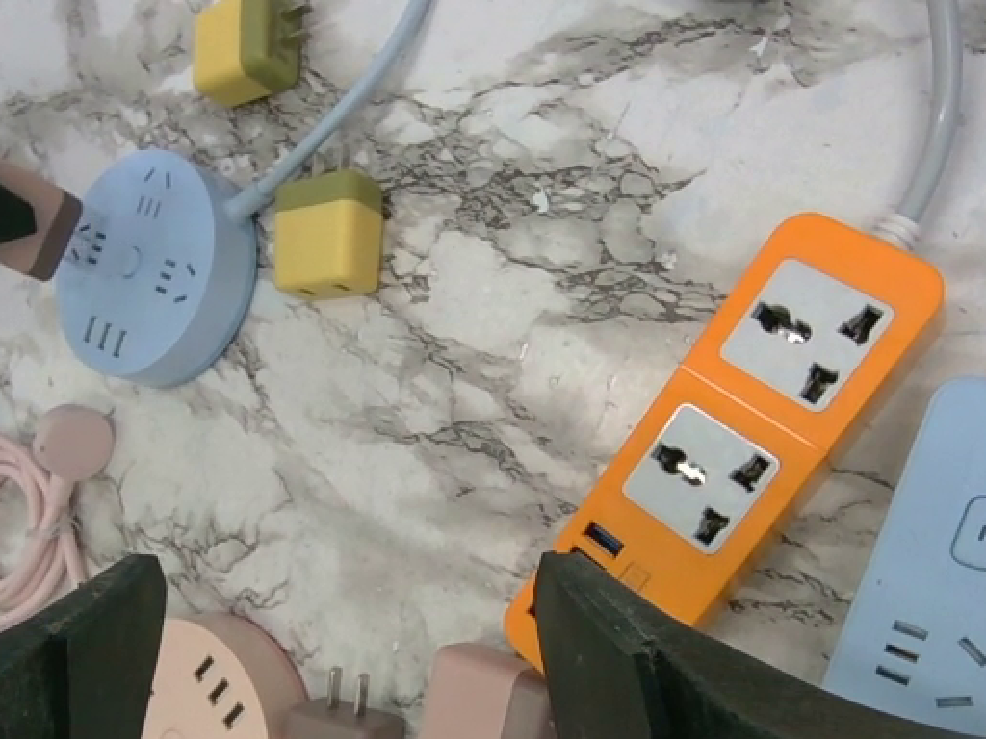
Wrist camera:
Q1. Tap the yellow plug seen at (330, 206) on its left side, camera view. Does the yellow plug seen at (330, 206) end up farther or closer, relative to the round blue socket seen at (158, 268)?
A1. farther

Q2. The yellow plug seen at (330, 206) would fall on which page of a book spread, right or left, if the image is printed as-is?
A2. left

